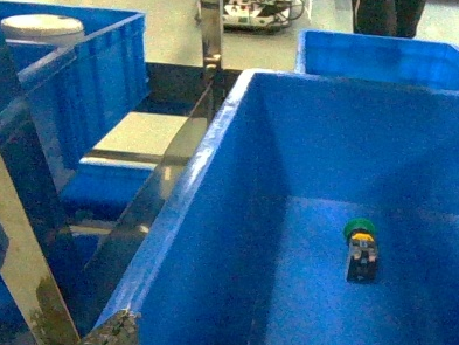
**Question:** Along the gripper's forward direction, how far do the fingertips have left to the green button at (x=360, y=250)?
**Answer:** Estimated 35.0cm.

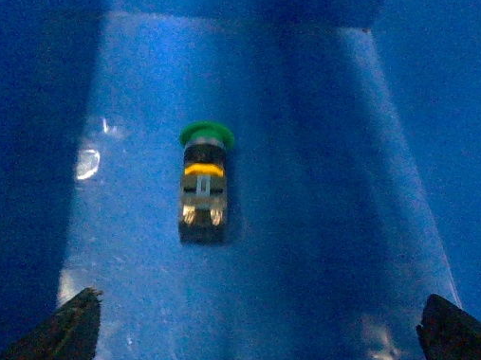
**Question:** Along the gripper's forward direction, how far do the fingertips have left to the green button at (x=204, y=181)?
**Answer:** Estimated 14.7cm.

